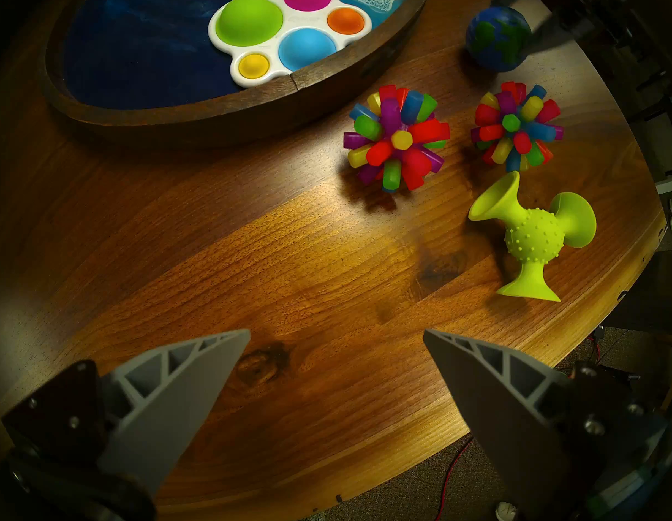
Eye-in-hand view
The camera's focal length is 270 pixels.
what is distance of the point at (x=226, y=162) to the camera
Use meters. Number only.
0.212
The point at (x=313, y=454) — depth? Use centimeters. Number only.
20.6
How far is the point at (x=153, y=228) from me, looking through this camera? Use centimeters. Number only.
20.4
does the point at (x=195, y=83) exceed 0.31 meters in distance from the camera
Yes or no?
No.
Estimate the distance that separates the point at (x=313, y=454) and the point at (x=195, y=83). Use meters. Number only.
0.324
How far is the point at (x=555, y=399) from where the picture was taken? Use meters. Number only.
0.057
